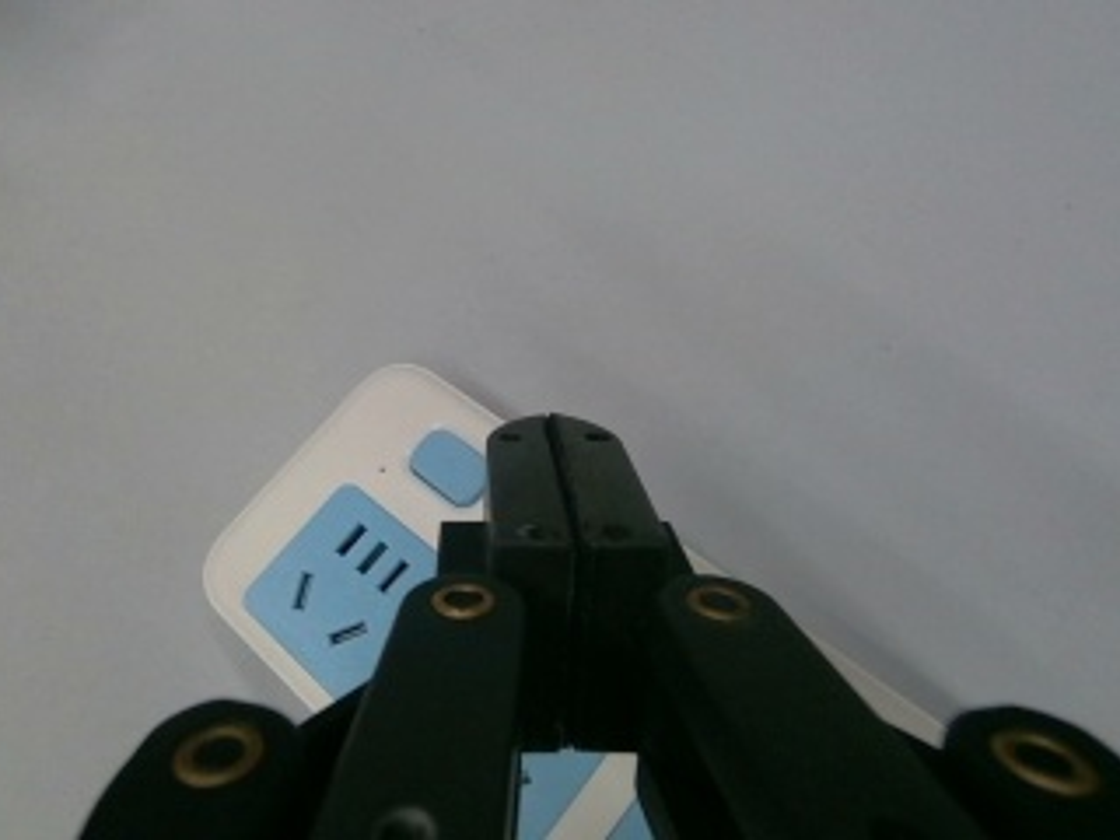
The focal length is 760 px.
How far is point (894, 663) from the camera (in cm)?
15.9
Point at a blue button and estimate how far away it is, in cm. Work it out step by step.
Position in the image: (449, 467)
Opposite edges: (435, 488), (468, 443)
Size in the image = sqrt((468 - 435)**2 + (488 - 443)**2) = 56 px
True size ~ 1.2 cm
Depth = focal length * true size / size in the image = 760 * 1.2 / 56 = 16.3 cm
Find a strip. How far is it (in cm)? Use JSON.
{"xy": [330, 540], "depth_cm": 16.2}
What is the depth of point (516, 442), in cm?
10.6
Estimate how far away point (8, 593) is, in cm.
20.5
